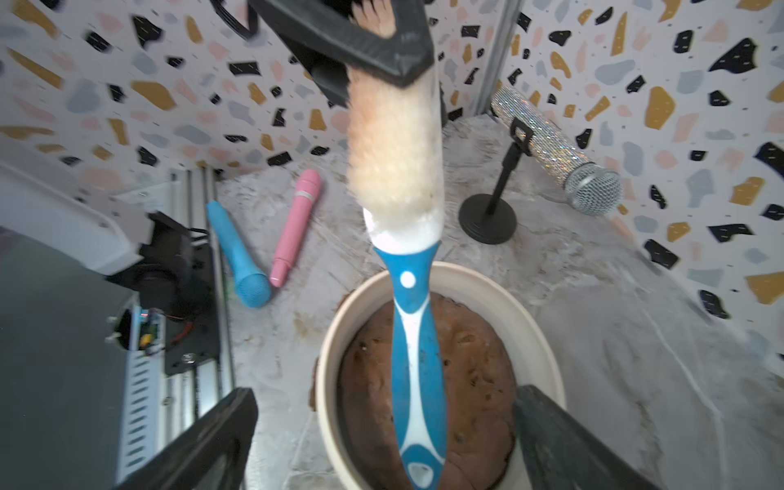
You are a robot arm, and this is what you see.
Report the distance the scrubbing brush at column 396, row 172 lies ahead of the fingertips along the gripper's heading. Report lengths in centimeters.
Approx. 3.3 centimetres.
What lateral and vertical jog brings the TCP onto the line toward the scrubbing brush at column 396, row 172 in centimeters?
0.3 centimetres to the right and 6.6 centimetres up.
